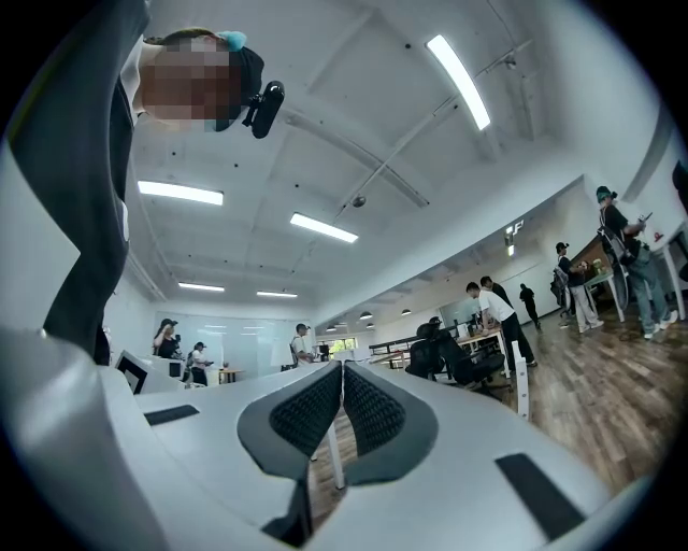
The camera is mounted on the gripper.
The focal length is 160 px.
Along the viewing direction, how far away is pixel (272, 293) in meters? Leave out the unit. 4.24
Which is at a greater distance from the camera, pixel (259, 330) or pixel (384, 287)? pixel (259, 330)
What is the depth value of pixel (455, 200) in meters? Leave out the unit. 2.46
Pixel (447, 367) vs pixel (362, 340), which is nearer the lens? pixel (447, 367)
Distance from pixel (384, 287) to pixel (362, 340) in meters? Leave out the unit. 2.65
